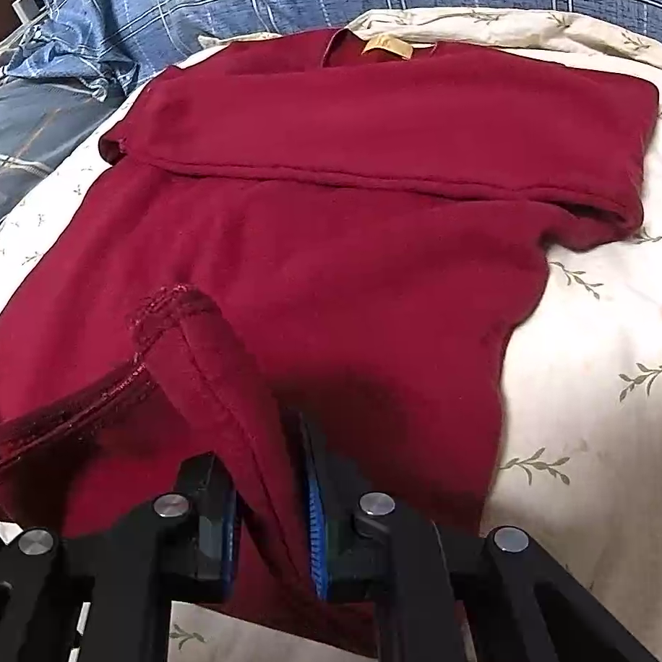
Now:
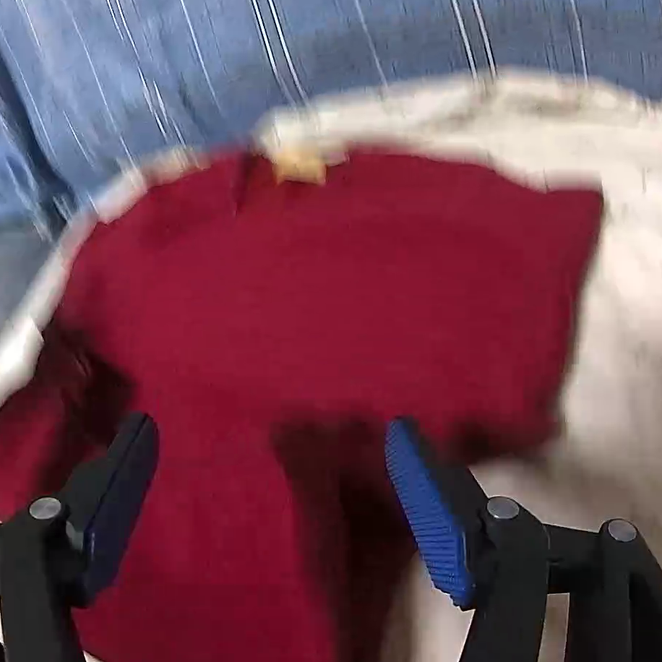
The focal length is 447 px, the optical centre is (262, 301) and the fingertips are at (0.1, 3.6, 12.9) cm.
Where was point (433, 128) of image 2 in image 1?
[514, 42]
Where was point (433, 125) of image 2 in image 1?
[514, 44]
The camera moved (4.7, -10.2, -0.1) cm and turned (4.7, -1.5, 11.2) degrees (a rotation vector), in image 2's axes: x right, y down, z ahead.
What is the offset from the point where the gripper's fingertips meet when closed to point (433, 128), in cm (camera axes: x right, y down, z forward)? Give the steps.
In image 1: (514, 42)
Lens distortion: too large to triangulate
Depth ~ 29.2 cm
Right of the camera ~ 12.5 cm
Down from the camera ~ -12.6 cm
From the fingertips = (right, down, depth) - fingertips = (12.5, -12.6, 29.2) - (0.1, 3.6, 12.9) = (12.4, -16.2, 16.3) cm
Between the fingers? no
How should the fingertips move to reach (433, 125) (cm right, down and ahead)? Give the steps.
In image 1: (514, 44)
Lens distortion: too large to triangulate
Depth ~ 29.1 cm
Right of the camera ~ 12.5 cm
Down from the camera ~ -12.8 cm
From the fingertips = (right, down, depth) - fingertips = (12.5, -12.8, 29.1) - (0.1, 3.6, 12.9) = (12.4, -16.4, 16.2) cm
Between the fingers? no
